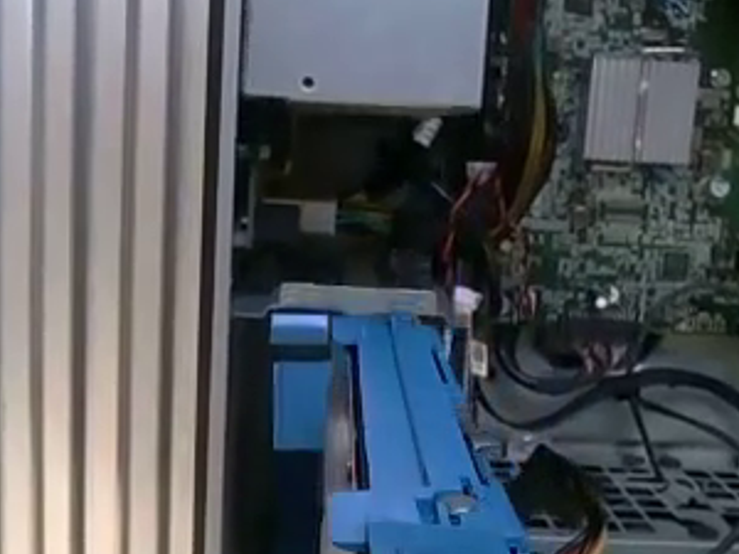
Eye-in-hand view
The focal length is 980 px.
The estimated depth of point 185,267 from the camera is 17in.
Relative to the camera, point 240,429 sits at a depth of 11in.
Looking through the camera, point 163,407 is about 17in away.
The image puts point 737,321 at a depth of 16in.
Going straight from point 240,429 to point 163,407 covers 6in.
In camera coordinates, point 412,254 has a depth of 14in.
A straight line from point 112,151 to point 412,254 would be 6in long.
